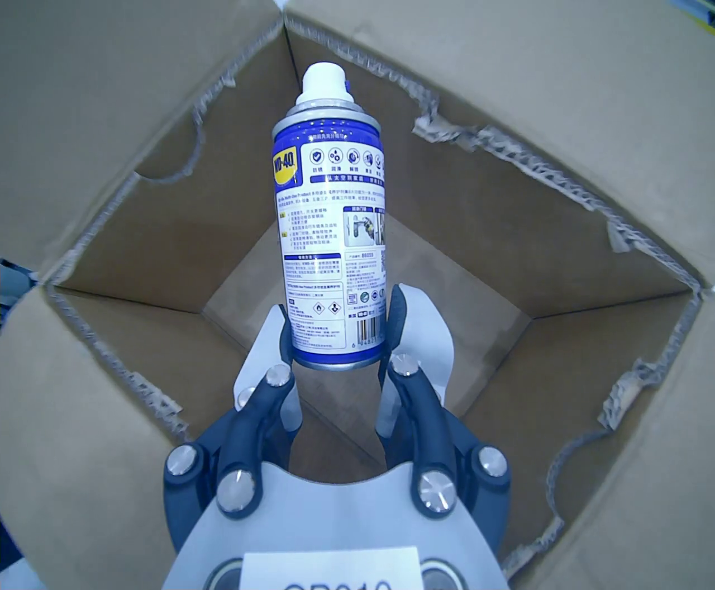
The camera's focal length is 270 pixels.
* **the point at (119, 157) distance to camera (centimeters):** 16.3
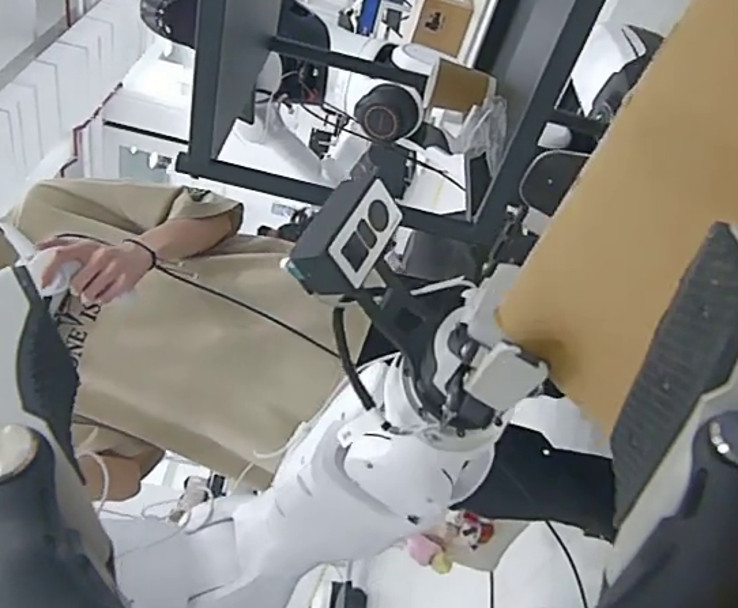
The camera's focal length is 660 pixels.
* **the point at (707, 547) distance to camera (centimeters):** 6.7
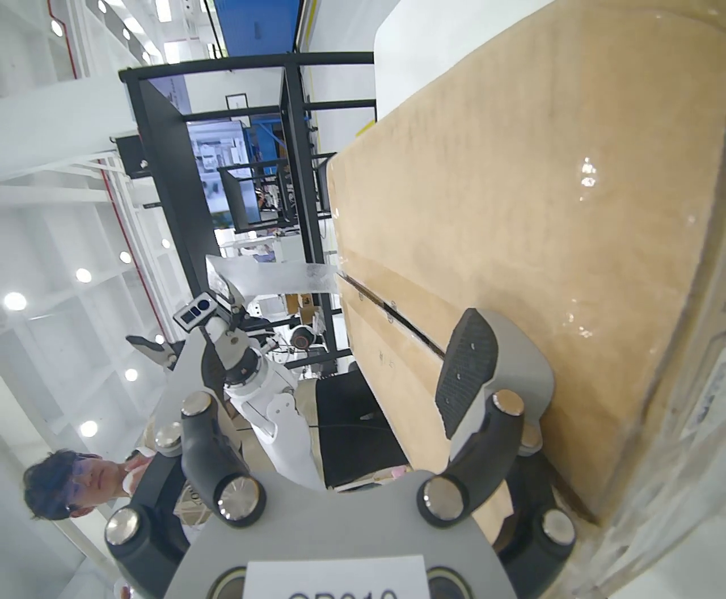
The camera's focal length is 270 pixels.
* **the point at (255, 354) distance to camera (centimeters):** 40.3
